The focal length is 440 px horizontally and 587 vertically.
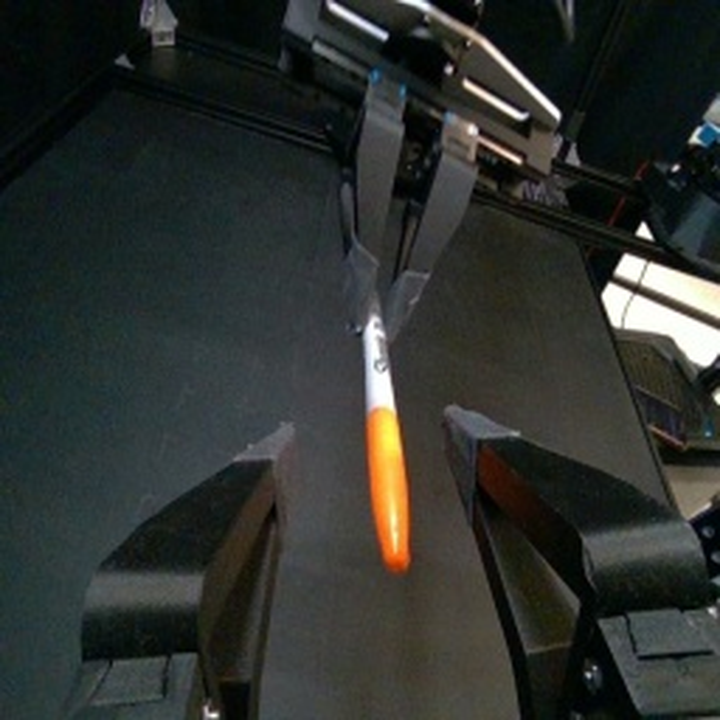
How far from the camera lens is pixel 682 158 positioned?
0.774 meters

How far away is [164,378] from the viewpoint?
39.7cm

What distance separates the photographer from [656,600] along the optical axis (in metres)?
0.061

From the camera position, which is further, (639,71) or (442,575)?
(639,71)

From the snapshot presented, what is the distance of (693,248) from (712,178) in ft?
0.276

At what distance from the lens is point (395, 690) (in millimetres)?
300

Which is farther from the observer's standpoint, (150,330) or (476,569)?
(150,330)

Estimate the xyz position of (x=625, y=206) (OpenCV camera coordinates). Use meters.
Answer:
(0.532, -0.237, 0.871)

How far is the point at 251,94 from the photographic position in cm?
74.7

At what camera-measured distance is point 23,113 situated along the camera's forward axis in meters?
0.530

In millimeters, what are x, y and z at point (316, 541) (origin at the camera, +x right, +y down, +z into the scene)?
(-34, 104, 345)

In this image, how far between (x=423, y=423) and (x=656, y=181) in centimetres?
68.2

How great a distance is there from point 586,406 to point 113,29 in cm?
78.8

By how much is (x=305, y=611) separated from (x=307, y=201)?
16.46 inches

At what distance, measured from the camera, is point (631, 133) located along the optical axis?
81.7 cm

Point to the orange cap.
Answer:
(392, 502)

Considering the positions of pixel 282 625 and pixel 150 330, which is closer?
pixel 282 625

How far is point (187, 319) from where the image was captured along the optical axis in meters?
0.440
